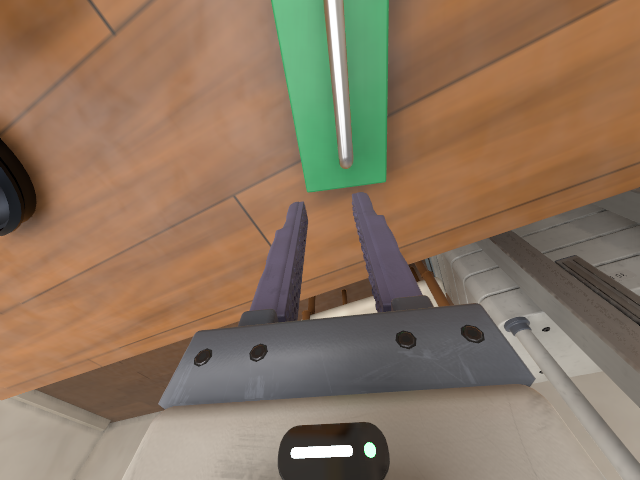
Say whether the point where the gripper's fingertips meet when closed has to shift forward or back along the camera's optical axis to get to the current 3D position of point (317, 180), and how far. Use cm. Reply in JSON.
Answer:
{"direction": "forward", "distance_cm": 2.8}

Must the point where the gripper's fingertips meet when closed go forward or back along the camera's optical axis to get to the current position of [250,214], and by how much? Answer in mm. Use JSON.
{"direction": "forward", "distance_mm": 81}

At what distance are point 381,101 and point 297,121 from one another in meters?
0.062

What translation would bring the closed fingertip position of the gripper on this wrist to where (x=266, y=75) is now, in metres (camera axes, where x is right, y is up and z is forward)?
(-0.049, 0.106, 0.013)

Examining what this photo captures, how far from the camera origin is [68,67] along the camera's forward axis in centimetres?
17.8

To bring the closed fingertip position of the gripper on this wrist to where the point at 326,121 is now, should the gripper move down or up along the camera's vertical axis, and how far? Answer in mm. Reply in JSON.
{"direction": "up", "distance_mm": 65}

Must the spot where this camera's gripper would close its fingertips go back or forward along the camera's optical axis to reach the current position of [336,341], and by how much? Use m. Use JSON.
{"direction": "back", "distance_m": 0.109}

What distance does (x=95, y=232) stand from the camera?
10.36 inches

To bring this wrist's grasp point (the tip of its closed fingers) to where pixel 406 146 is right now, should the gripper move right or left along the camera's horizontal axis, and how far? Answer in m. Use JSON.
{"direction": "right", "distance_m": 0.072}

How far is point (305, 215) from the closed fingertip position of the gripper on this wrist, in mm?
19

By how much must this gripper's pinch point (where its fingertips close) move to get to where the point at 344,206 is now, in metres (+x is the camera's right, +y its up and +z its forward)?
(0.019, 0.012, 0.074)

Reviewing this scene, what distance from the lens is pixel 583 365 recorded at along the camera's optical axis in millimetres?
626

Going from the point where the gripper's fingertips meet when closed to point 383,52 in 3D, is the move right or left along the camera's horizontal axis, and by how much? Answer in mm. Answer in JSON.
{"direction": "right", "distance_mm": 35}

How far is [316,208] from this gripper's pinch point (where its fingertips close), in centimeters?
7.7

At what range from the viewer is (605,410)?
1.094m

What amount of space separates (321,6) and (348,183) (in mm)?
112

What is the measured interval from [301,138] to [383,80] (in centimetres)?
6.9

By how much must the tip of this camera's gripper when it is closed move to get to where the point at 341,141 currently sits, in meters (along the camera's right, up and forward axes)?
(0.007, 0.039, -0.023)

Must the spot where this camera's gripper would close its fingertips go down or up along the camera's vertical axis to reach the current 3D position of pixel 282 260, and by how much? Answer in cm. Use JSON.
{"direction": "down", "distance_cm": 3.3}

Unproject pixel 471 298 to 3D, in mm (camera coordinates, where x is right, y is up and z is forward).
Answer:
(439, -170, 657)
